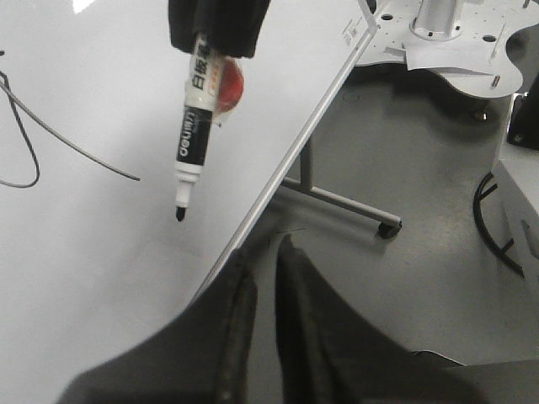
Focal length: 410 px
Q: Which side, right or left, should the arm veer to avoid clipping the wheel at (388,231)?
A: left
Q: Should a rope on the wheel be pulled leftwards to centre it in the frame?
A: yes
